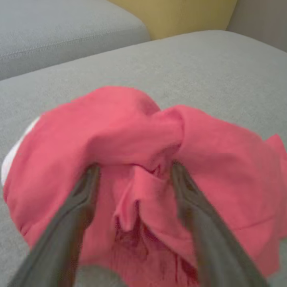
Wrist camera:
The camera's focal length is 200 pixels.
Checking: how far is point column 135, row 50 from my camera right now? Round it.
About 38 centimetres.
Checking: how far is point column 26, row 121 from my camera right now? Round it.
About 21 centimetres.
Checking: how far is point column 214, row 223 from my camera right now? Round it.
About 7 centimetres.
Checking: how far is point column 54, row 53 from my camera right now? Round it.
About 47 centimetres.
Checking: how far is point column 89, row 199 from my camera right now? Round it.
About 8 centimetres.
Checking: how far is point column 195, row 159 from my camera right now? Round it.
About 10 centimetres.
